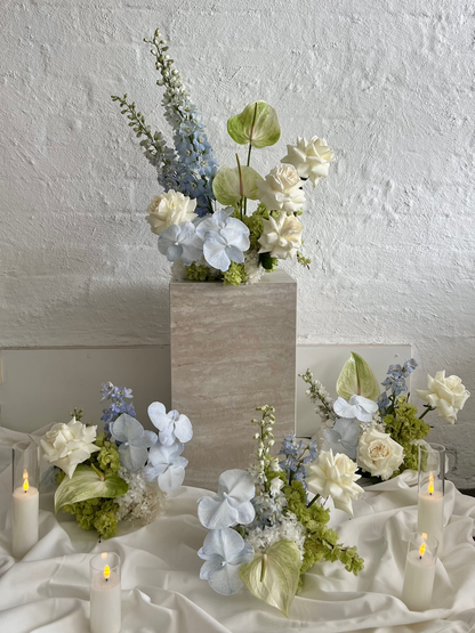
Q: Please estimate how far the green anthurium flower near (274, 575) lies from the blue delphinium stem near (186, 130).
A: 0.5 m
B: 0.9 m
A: B
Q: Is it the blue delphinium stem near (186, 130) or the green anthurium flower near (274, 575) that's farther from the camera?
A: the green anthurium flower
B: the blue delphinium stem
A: B
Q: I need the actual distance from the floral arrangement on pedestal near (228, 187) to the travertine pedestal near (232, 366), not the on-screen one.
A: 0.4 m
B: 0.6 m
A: A
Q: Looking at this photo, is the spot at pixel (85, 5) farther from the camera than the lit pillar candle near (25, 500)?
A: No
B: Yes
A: B
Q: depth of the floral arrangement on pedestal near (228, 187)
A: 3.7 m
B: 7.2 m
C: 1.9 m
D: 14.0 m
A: C
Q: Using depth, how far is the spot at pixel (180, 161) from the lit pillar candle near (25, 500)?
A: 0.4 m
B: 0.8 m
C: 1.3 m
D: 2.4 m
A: B
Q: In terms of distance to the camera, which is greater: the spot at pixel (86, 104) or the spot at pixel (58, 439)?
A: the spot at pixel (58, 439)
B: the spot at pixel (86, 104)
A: B
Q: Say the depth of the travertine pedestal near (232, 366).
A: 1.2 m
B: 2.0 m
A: B
